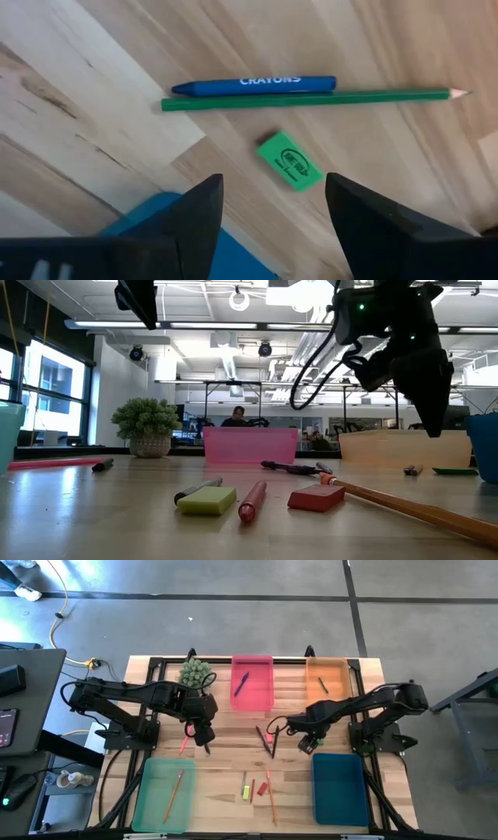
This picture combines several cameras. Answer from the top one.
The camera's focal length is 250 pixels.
How should the jaws travel relative to themselves to get to the blue crayon at (255, 84)? Use a full sentence.

The end effector reaches the blue crayon at (255, 84) with its fingertips after moving 0.4 in to the left, 1.4 in up and 1.7 in forward.

If you want to line up with the small green eraser at (289, 162), is it a left or a right move? Use a full sentence.

With the gripper as reference, the small green eraser at (289, 162) sits to the right.

what's the side-to-side gap from the fingers to the dark blue bin at (232, 255)
Use a full sentence.

I need to move sideways to line up with the dark blue bin at (232, 255), and the move is 1.1 in to the left.

In end-effector terms, how much left/right and up/down until the tool tip points at the green pencil at (312, 99)? Use a full sentence.

For the TCP to aim directly at the green pencil at (312, 99), the required in-plane correction is 0.9 in to the right and 1.1 in up.

how far in front of the tool tip is the small green eraser at (289, 162), along the approach
Use a full sentence.

Depth-wise, along the approach, the small green eraser at (289, 162) lies in front of the fingers by 1.9 in.

